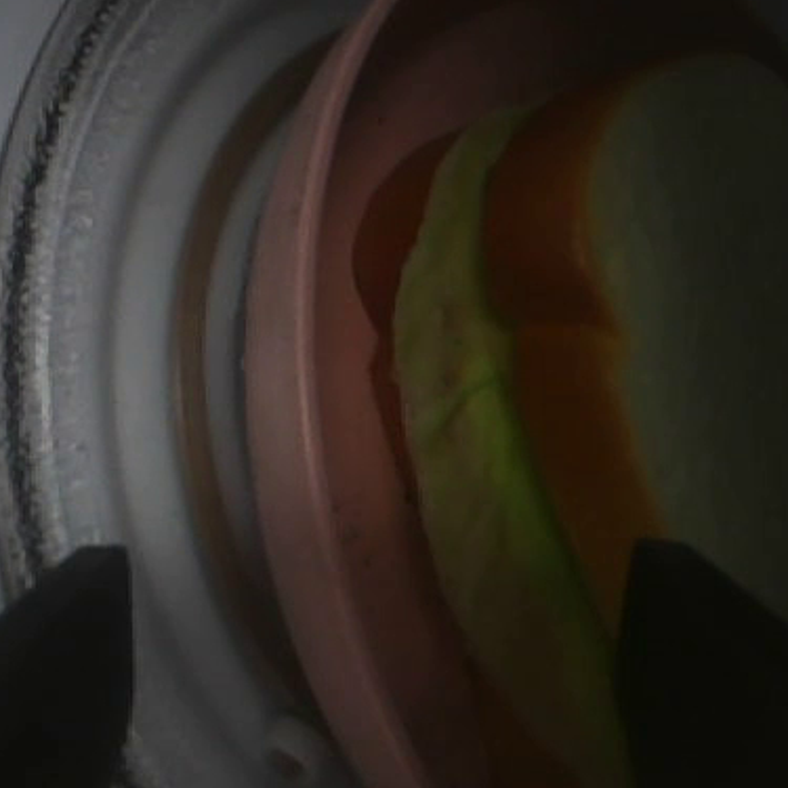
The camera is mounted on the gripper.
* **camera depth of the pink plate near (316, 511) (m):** 0.15
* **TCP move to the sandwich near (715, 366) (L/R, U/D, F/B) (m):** right by 0.06, up by 0.00, forward by 0.08
